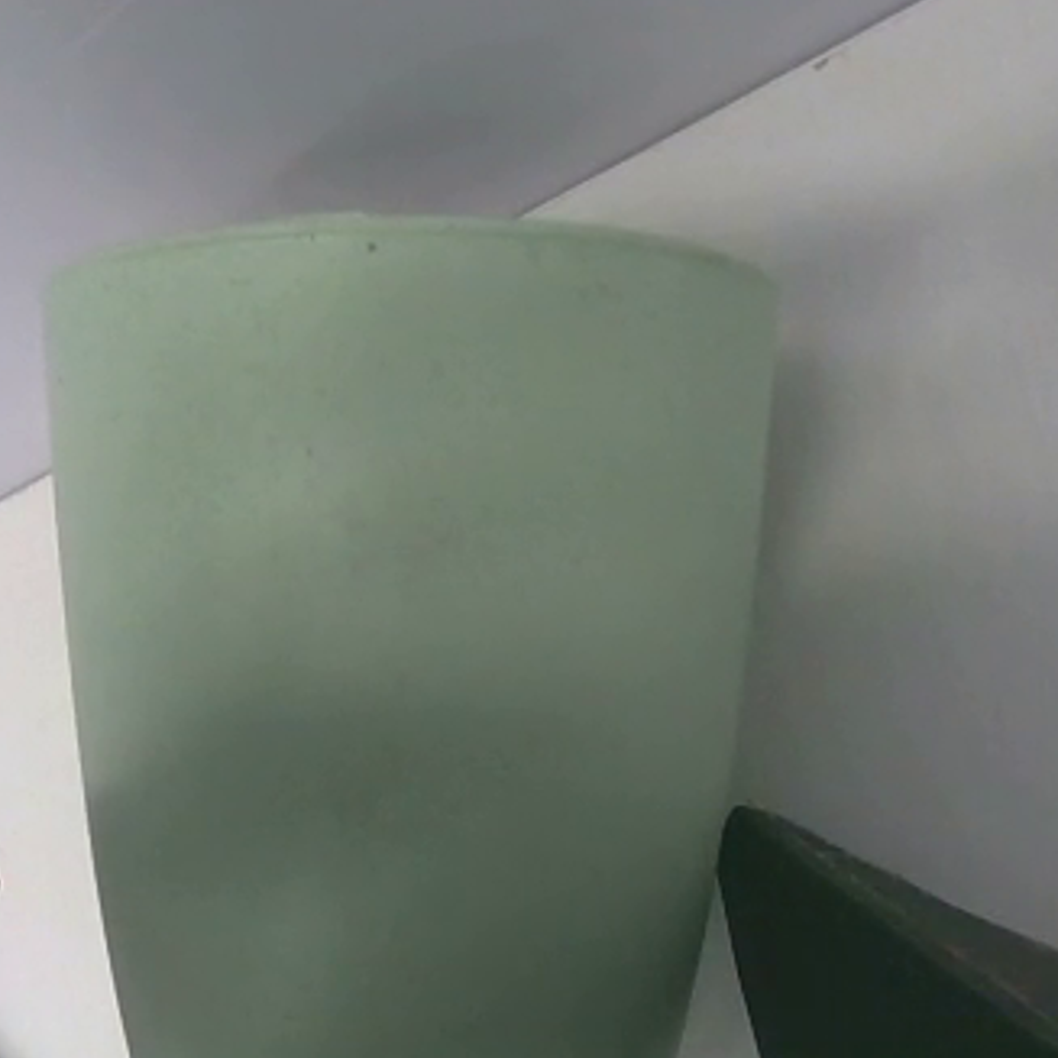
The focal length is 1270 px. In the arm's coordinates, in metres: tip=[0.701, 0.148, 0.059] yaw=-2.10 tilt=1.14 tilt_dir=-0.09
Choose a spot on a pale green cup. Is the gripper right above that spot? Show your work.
Pale green cup: at (412, 778)
Where the gripper would land: (354, 845)
Offset right in the image ≈ 0.033 m
Offset up in the image ≈ 0.008 m
Image right, in the arm's axes = (cos(yaw), sin(yaw)) = (cos(-2.10), sin(-2.10)) = (-0.505, -0.863)
Image up, in the arm's axes = (-sin(yaw), cos(yaw)) = (0.863, -0.505)
Move = offset right × image right + offset up × image up = 0.033 × (-0.505, -0.863) + 0.008 × (0.863, -0.505) = (-0.010, -0.033) m
New position = tip + move = (0.701, 0.148) + (-0.010, -0.033) = (0.691, 0.115) m
Length of the move = √((-0.010)² + (-0.033)²) = 0.034 m
Lined up (within 0.02 m)? 0.034 ≥ 0.02, so no
